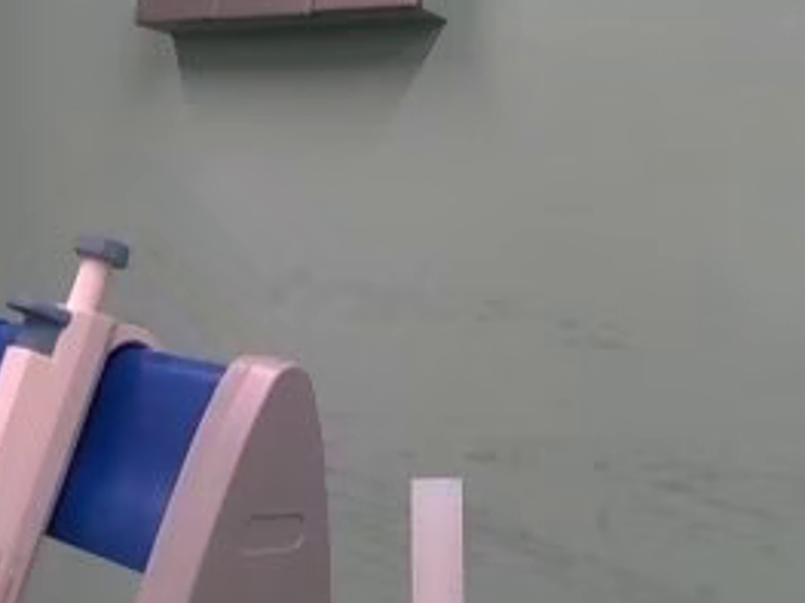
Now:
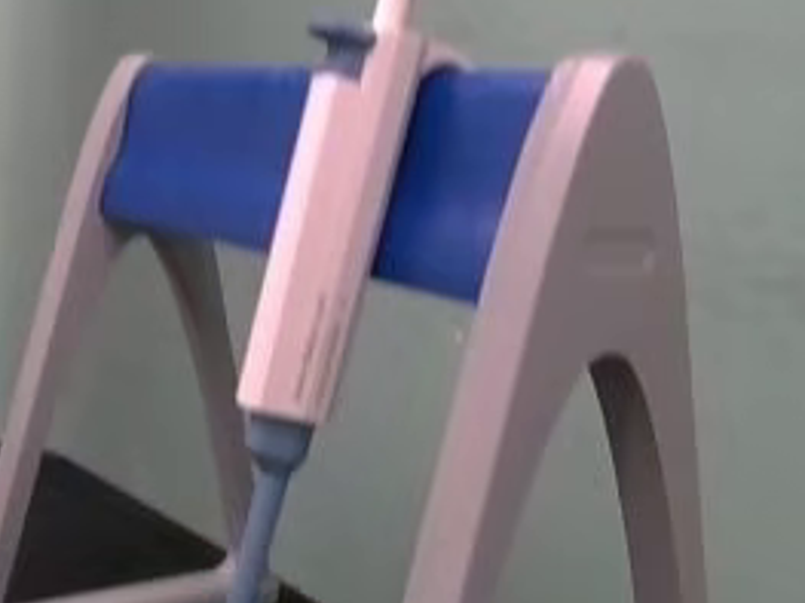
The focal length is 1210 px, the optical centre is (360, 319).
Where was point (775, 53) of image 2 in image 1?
[435, 310]
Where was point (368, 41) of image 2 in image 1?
[62, 320]
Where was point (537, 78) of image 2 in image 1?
[213, 369]
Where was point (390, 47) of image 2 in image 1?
[82, 326]
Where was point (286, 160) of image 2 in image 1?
out of view
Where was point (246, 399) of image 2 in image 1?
out of view
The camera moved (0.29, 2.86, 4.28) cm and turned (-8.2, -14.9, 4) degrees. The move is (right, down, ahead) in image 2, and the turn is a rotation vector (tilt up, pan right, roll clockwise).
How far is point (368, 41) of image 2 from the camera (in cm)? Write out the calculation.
Match in image 1: (62, 320)
Lens distortion: small
Without the rotation = (62, 320) rotated by (8.2, 14.9, -4) degrees = (376, 157)
Disparity in y = 157 − 41 = 116 px
Pixels from centre = 157 − 319 = -162 px
Depth = (focal length × move down − pixels from centre × move ahead) ÷ disparity = (1210 × 2.86 − (-162) × 4.28) ÷ 116 = (3460.6 − (-693.36)) ÷ 116 = 4153.96 ÷ 116 = 35.8 cm
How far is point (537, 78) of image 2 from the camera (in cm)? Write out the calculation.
Match in image 1: (213, 369)
Lens distortion: small
Without the rotation = (213, 369) rotated by (8.2, 14.9, -4) degrees = (528, 194)
Disparity in y = 194 − 78 = 116 px
Pixels from centre = 194 − 319 = -125 px
Depth = (focal length × move down − pixels from centre × move ahead) ÷ disparity = (1210 × 2.86 − (-125) × 4.28) ÷ 116 = (3460.6 − (-535)) ÷ 116 = 3995.6 ÷ 116 = 34.4 cm
